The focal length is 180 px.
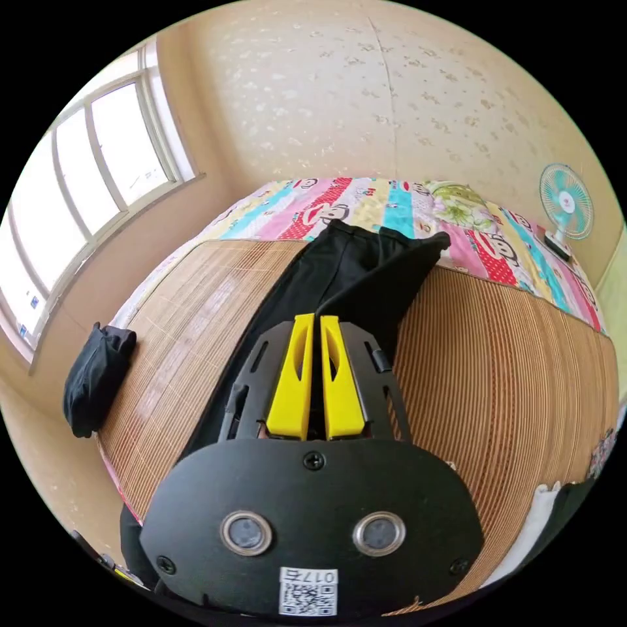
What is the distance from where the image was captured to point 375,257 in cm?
38.0

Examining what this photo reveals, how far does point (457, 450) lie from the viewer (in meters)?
0.169

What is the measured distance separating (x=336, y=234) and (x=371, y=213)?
9.11 inches

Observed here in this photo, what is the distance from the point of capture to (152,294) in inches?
21.19

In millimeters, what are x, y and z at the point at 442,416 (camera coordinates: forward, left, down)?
(205, -185, 139)

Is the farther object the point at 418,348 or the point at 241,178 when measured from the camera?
the point at 241,178

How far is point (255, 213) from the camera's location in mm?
727

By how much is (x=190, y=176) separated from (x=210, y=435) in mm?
1572

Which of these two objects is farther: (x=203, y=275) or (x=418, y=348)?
(x=203, y=275)

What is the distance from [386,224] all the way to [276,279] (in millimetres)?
384

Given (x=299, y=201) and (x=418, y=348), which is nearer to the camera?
(x=418, y=348)

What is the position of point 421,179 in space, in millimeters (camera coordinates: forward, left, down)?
(696, -565, -742)

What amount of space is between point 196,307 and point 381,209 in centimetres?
68.3

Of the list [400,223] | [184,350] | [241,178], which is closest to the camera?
[184,350]

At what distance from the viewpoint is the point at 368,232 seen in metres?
0.428

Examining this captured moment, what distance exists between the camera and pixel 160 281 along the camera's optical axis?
58.0 cm

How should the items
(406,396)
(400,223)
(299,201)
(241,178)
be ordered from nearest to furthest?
(406,396) → (400,223) → (299,201) → (241,178)

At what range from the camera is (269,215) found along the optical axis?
2.226 ft

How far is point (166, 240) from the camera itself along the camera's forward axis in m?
0.905

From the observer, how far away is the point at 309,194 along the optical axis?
0.752m

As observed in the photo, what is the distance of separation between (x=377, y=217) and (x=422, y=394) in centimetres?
54.5

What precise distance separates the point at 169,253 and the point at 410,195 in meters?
1.433

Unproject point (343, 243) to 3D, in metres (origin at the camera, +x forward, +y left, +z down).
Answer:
(0.422, -0.071, -0.187)
